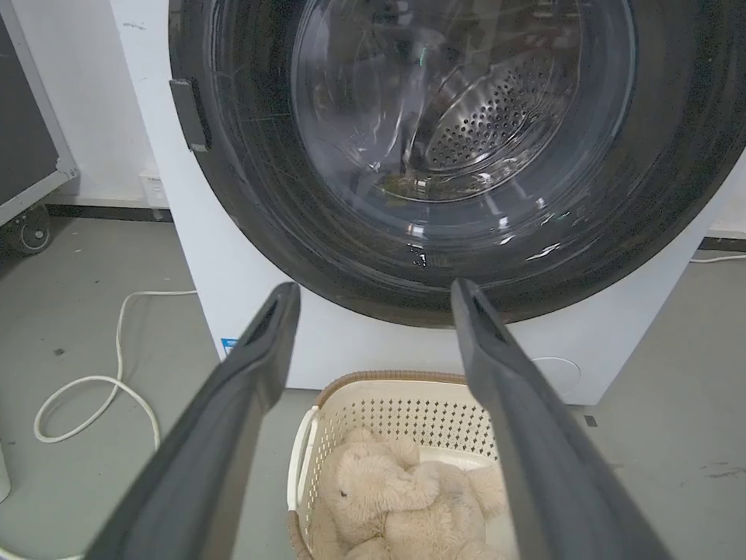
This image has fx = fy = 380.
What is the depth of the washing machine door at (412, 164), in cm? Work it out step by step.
True size ≈ 47.1 cm
Endpoints: (200, 164), (733, 164)
Apparent size = 733 - 200 = 533 px
Distance = focal length · true size / apparent size = 380 · 47.1 / 533 = 33.6 cm
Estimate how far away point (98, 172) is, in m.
1.007
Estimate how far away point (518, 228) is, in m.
0.412
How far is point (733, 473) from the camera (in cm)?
55.1
